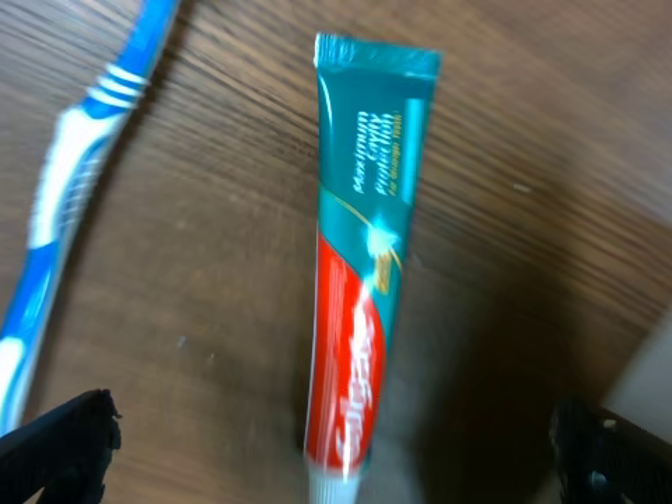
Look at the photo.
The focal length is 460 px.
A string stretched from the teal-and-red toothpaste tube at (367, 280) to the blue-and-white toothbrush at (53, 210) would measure nine centimetres.
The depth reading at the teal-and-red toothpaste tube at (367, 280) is thirteen centimetres.
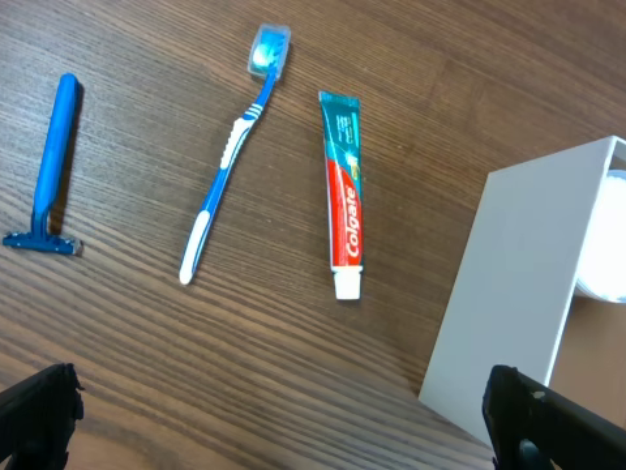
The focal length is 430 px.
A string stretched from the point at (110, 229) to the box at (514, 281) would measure twenty-six centimetres.
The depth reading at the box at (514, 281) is twenty-seven centimetres.
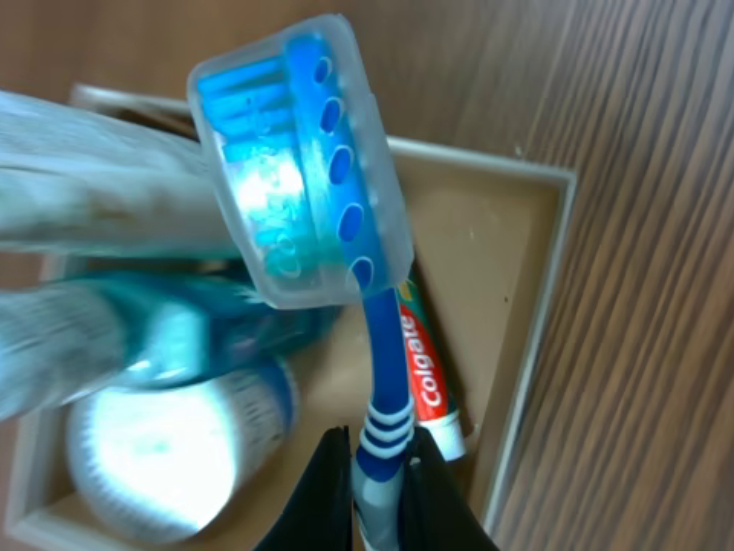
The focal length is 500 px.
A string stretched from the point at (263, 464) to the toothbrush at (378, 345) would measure nineteen centimetres.
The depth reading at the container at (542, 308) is twenty-five centimetres.
